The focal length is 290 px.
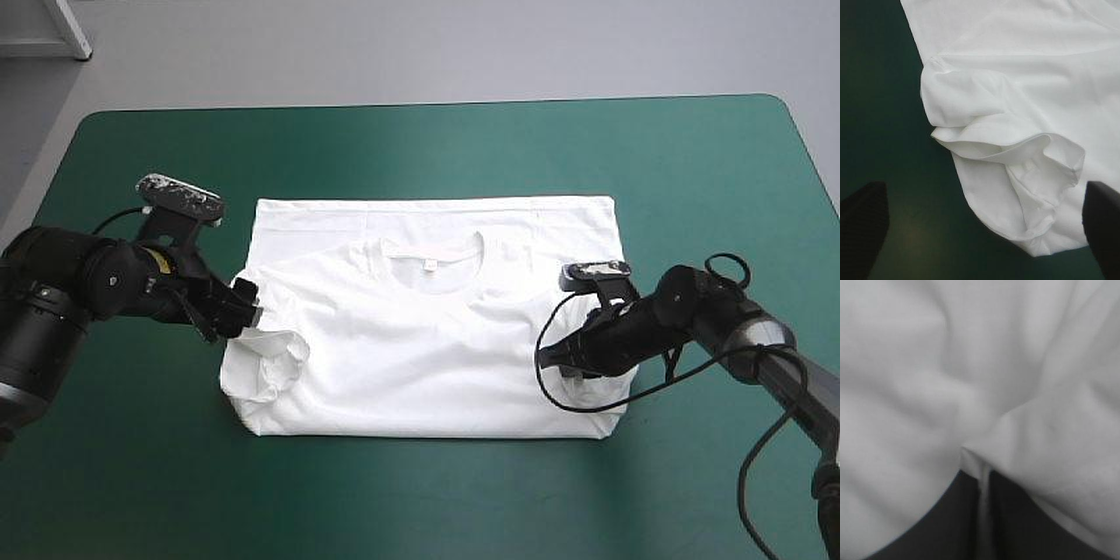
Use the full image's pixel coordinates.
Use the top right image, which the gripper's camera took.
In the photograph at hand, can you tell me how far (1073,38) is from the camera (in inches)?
11.89

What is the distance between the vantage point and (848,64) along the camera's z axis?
1.105 ft

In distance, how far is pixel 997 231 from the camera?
277 millimetres

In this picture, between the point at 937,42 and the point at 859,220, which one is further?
the point at 937,42

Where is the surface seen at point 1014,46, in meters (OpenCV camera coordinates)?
(0.037, -0.103, 0.311)

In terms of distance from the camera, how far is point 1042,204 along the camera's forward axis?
0.899ft

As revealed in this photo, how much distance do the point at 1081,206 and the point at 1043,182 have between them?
44 millimetres

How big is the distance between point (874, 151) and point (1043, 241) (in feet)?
0.66

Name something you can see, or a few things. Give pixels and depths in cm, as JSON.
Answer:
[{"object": "bunched sleeve", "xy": [1016, 152], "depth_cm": 26.9}]

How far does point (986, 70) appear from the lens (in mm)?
312

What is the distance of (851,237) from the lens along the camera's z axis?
0.306 feet

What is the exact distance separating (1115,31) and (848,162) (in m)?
0.32

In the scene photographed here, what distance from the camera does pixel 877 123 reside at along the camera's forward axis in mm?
325

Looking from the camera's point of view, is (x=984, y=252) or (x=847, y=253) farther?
(x=984, y=252)

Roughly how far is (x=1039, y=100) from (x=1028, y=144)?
0.205 feet

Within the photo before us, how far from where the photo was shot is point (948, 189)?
0.31m

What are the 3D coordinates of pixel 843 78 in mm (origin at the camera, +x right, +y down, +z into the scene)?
(-158, -72, 336)
